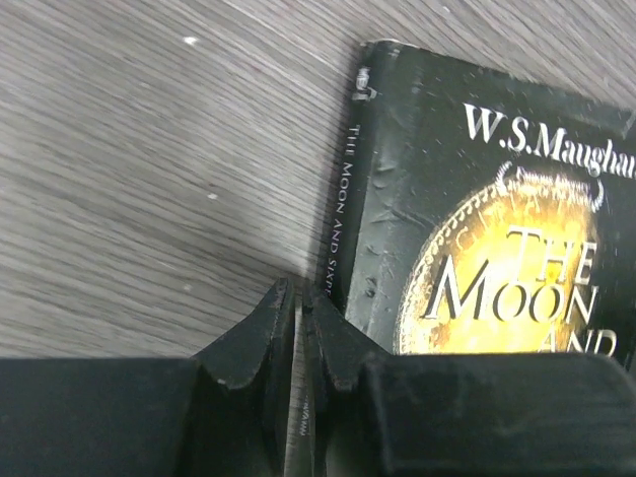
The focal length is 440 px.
What is the distance between the camera and the point at [549, 83]? Round it.
~17 cm
What's the depth to the point at [244, 200]? Round it.
~14 cm
which is deeper the point at [269, 245] or the point at [239, 462]
The point at [269, 245]
What's the distance from my viewpoint to the point at [33, 145]? Round it.
~12 cm
I'd like the distance from the camera to the point at [346, 37]. Round it.
~14 cm
Tell me the distance from the camera to the point at [392, 60]. Round it.
~13 cm
In three-dimensional space, how far apart are the point at [239, 462] and the point at [244, 200]? Round it.
~9 cm
